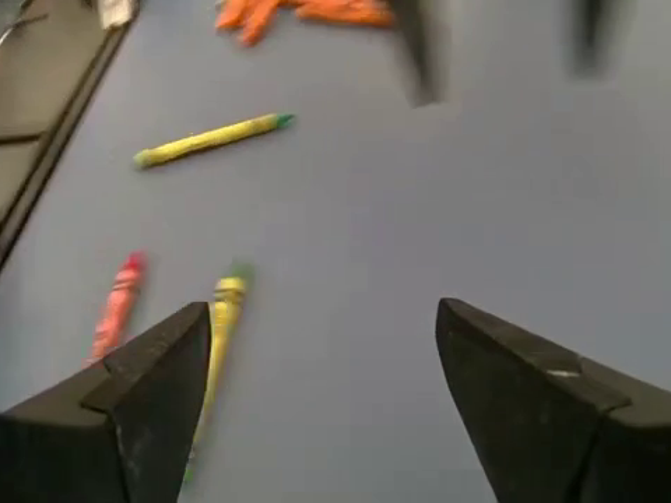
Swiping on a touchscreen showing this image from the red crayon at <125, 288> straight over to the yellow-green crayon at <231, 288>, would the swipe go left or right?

Right

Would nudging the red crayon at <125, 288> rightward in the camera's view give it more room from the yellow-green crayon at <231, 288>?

No

